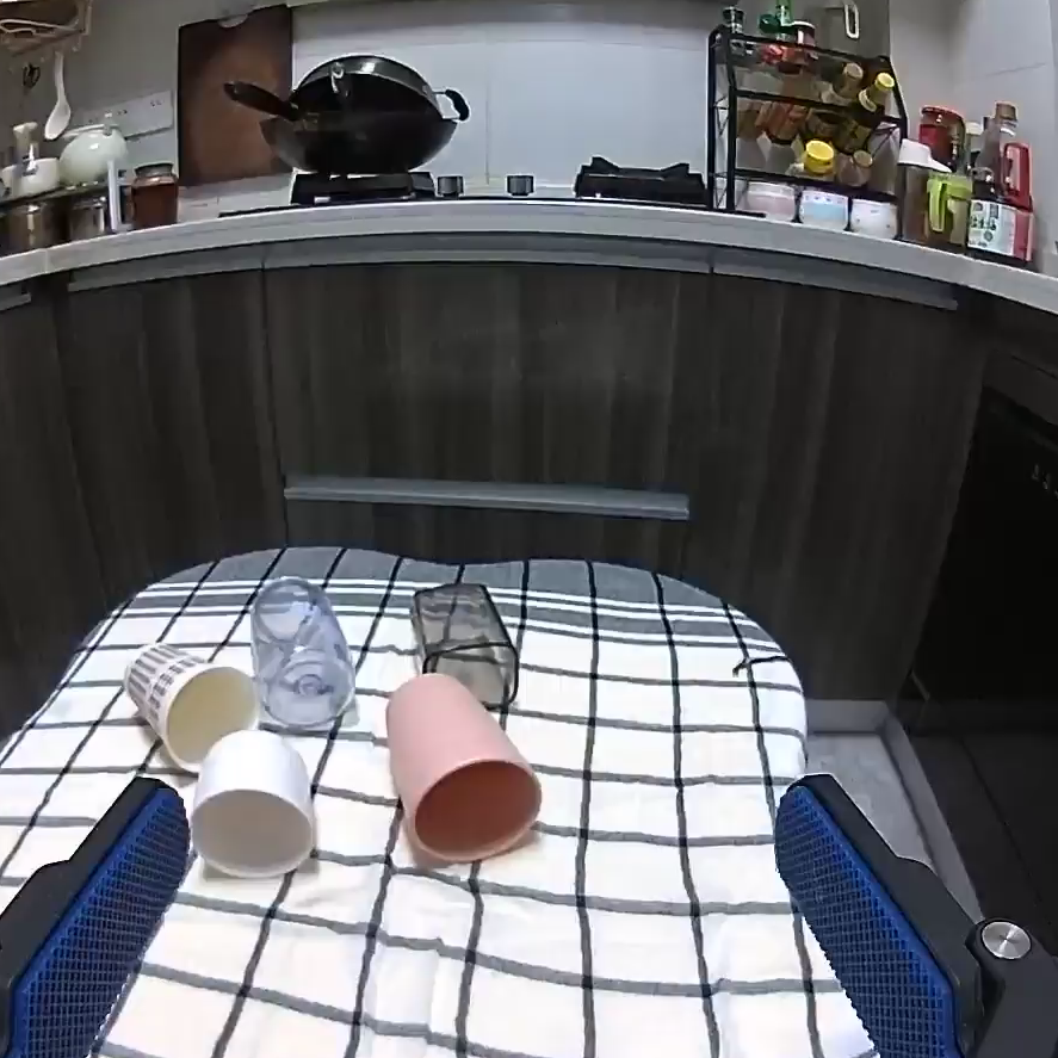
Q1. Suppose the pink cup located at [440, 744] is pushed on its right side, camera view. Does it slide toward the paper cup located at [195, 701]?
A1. yes

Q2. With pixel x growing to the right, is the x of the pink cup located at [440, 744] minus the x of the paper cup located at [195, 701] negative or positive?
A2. positive

